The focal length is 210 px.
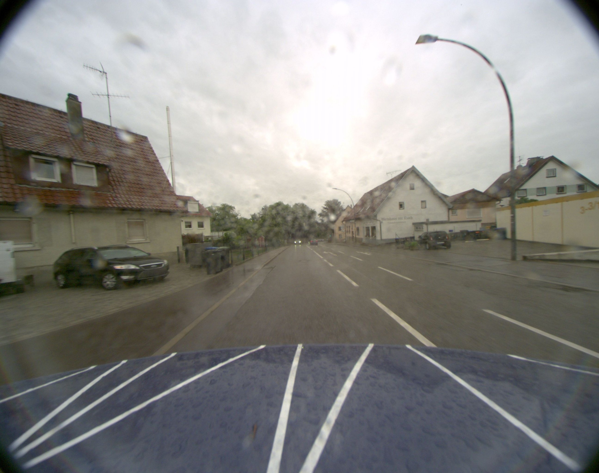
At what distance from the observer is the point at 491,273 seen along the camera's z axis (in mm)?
8179

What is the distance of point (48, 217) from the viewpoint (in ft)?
30.3

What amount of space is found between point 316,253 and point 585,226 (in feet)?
53.8

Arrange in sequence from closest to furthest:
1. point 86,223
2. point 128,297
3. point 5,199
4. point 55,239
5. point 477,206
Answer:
point 128,297
point 5,199
point 55,239
point 86,223
point 477,206

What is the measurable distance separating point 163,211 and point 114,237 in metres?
2.75

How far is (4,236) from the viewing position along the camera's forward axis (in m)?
8.37

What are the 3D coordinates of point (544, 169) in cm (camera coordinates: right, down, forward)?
(3399, -966, 2932)

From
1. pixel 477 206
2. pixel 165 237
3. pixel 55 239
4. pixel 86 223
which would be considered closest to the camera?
pixel 55 239

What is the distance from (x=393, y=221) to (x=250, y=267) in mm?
23964

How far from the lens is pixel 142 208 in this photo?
39.1 ft

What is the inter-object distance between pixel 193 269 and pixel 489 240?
980 inches

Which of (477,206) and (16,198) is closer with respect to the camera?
(16,198)

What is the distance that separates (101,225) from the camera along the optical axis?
10.7m

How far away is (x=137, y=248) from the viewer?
1196cm

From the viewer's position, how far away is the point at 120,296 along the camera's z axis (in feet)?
21.3

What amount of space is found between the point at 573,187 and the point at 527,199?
31.1ft

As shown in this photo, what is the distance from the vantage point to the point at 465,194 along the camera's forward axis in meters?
28.3

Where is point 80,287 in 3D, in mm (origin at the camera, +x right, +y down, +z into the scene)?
(-7925, 1756, 7583)

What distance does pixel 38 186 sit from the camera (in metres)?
9.44

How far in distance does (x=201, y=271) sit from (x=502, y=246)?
20497 mm

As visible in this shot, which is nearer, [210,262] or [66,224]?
[210,262]

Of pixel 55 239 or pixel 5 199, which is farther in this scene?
pixel 55 239

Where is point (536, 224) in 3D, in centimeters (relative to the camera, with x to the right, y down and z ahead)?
(1721, -108, 1533)
